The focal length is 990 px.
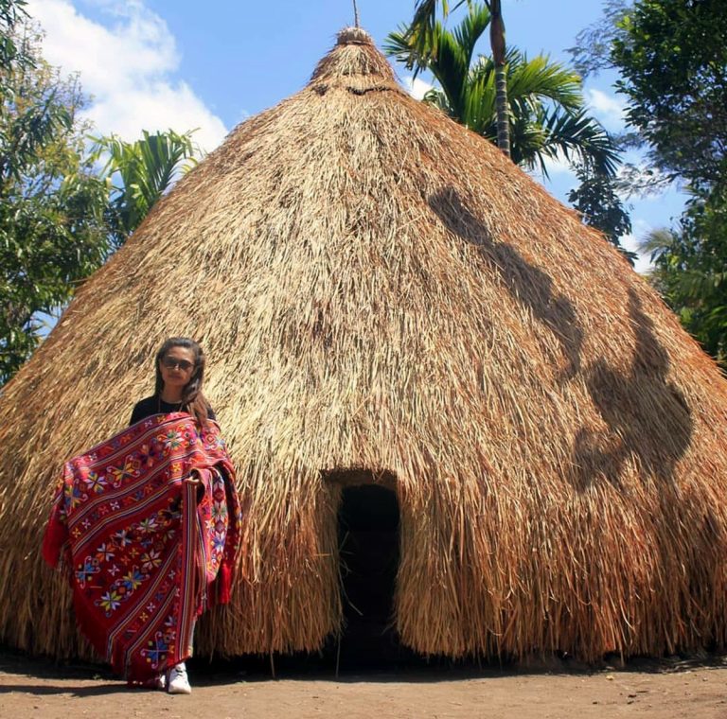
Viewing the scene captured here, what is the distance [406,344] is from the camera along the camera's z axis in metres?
5.62

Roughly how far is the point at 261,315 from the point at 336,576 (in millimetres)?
1656

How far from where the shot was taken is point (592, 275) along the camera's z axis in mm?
6762

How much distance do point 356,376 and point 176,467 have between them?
4.14 ft

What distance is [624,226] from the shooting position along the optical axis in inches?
838

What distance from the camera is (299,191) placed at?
6.64 m

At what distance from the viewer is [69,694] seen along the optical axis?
169 inches

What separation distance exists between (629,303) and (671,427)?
1167 millimetres

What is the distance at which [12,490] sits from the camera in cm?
549

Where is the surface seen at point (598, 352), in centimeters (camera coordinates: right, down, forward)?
(145, -4, 607)

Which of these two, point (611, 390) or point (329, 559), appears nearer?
point (329, 559)

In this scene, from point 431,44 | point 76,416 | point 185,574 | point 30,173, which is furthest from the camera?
point 30,173

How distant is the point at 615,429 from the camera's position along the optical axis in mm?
5660

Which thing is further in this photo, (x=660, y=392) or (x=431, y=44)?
(x=431, y=44)

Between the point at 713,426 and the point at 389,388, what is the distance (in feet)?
7.07

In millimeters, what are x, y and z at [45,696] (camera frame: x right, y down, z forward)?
(-1371, 1457, 4254)

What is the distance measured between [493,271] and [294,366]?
1566 millimetres

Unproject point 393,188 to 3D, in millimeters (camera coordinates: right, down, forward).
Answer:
(201, -1153, 6652)

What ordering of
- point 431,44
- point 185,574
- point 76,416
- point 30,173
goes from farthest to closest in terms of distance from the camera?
1. point 30,173
2. point 431,44
3. point 76,416
4. point 185,574

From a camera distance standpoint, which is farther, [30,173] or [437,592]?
[30,173]

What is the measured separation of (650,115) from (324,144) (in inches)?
215

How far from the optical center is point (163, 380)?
472 cm

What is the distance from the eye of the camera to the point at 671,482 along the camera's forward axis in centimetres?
555
